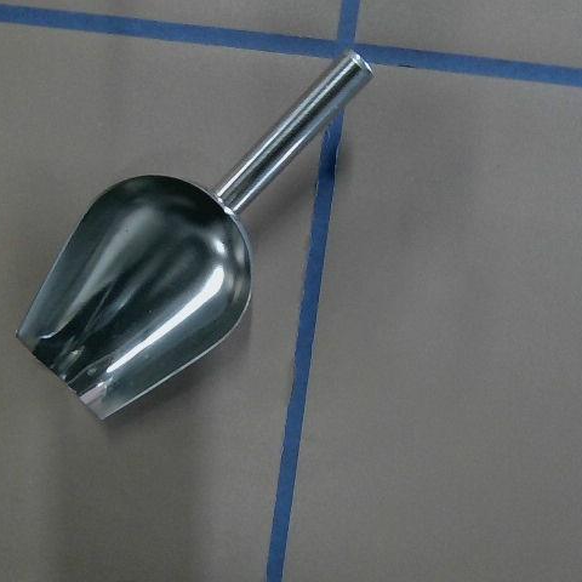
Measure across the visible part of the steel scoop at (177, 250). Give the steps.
True size ≈ 22.0 cm
Endpoints: (54, 374), (366, 62)
Apparent size = sqrt((366 - 54)^2 + (374 - 62)^2) = 441 px
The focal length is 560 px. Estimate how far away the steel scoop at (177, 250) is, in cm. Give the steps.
Distance from the camera = focal length * true size / apparent size = 560 * 22.0 / 441 = 27.9 cm
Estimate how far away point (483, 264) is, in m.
0.31
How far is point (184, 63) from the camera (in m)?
0.30
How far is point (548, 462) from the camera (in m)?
0.32
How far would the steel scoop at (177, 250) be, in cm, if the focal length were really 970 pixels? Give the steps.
Distance from the camera = focal length * true size / apparent size = 970 * 22.0 / 441 = 48.4 cm
